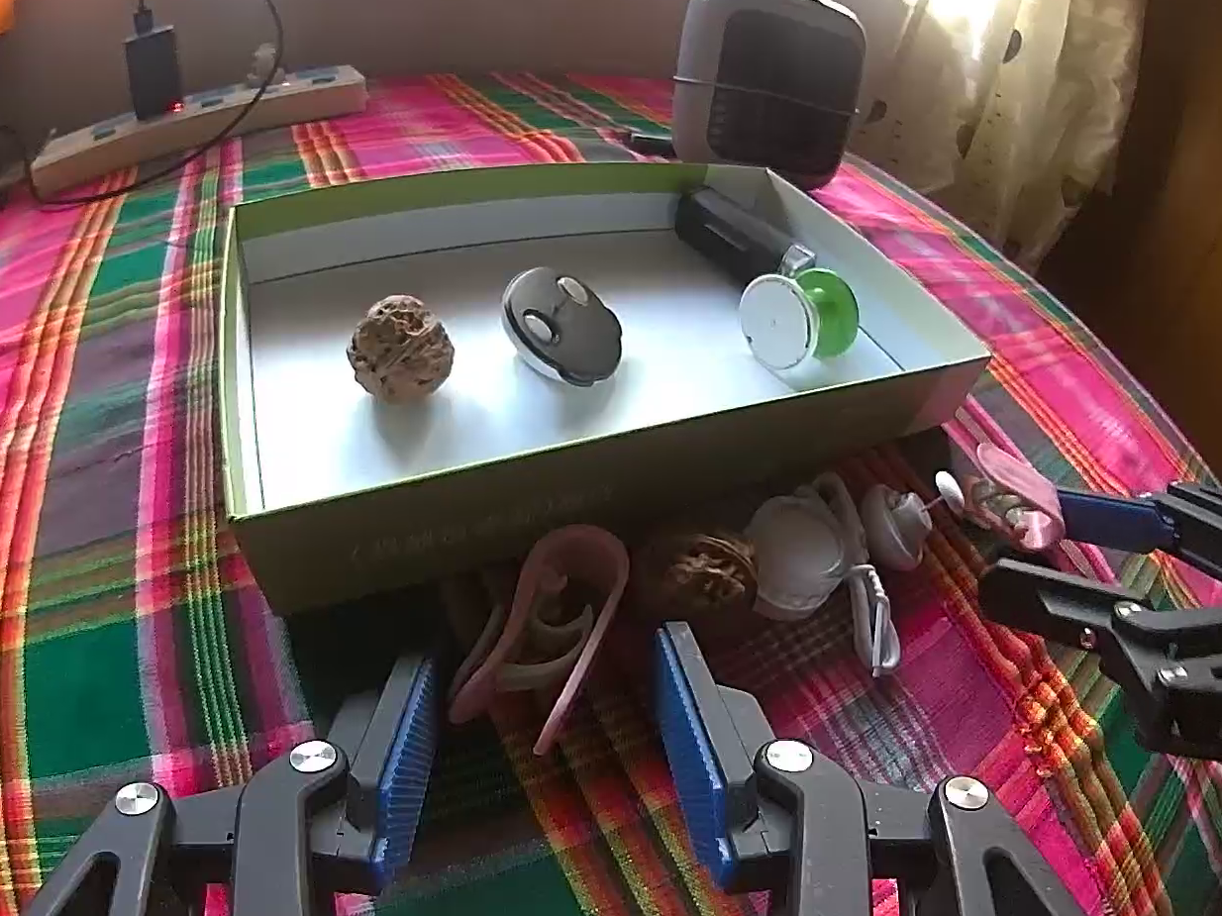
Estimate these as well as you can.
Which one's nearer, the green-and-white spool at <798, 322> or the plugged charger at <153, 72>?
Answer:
the green-and-white spool
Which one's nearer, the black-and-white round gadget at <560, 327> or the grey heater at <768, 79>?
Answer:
the black-and-white round gadget
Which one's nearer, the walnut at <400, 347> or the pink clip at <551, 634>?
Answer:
the pink clip
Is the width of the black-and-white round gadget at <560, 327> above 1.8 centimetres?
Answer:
yep
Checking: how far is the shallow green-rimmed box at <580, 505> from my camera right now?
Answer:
13.5 centimetres
